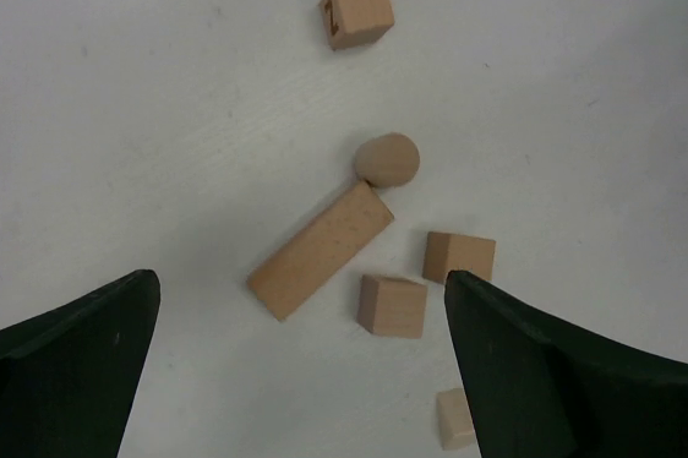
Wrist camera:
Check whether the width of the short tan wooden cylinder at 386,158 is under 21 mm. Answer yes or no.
no
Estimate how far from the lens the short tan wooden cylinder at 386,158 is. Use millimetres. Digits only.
266
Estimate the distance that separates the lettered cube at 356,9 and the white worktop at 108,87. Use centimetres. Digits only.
14.4
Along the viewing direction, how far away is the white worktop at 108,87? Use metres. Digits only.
0.264
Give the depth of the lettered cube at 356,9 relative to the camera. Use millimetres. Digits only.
262
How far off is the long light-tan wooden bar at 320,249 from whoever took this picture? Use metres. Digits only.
0.274
